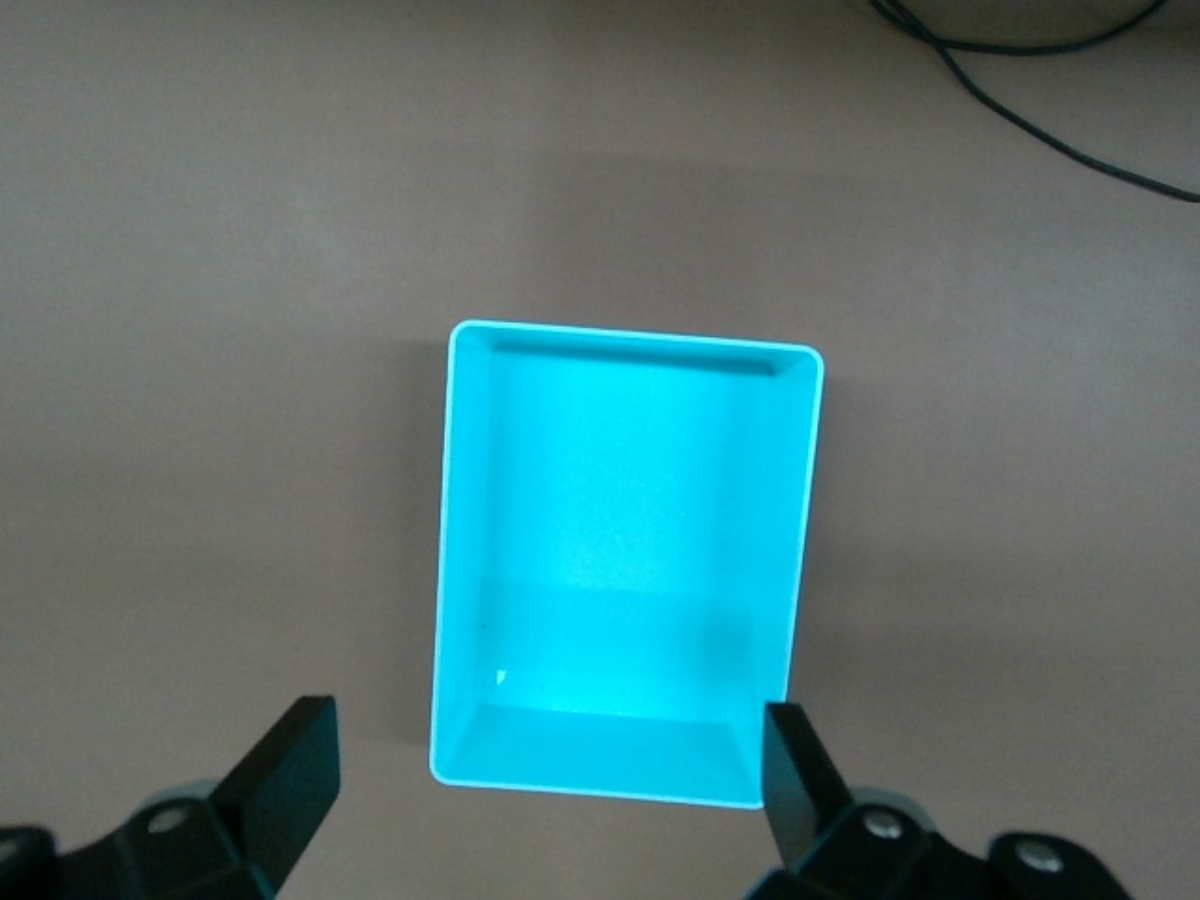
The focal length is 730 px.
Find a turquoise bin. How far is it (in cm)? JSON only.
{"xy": [627, 469], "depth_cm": 57.8}
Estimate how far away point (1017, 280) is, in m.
0.555
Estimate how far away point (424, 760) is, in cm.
61.3
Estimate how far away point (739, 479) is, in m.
0.577
